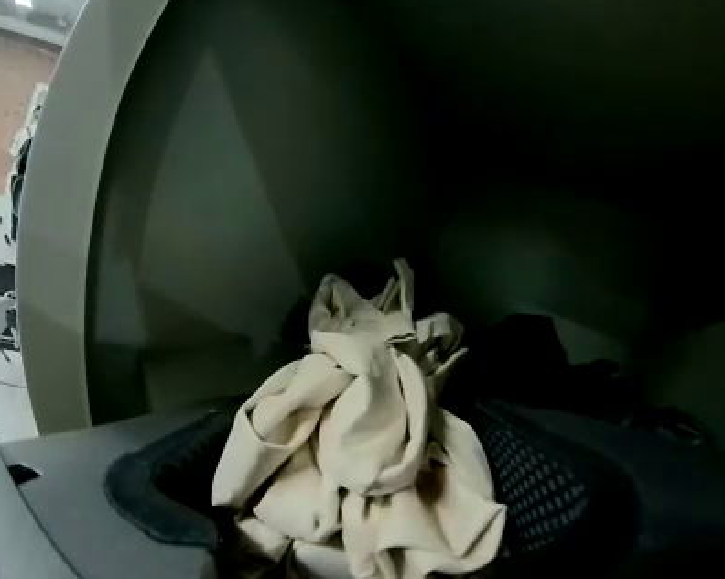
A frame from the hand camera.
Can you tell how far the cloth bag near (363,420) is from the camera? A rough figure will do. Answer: ~0.08 meters
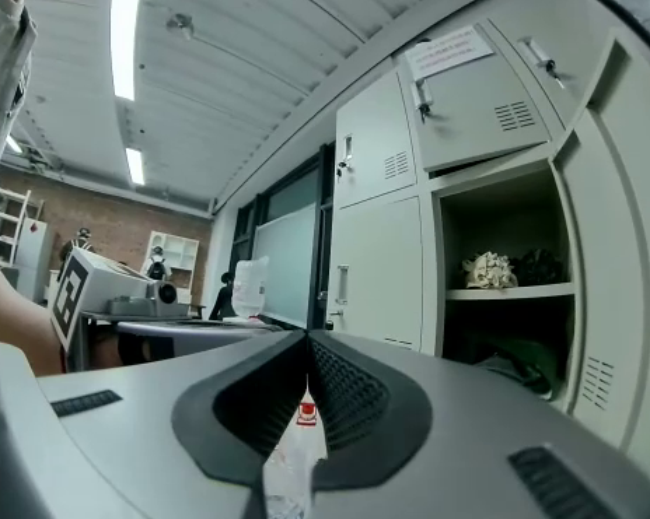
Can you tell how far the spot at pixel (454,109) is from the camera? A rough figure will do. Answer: ~0.33 meters
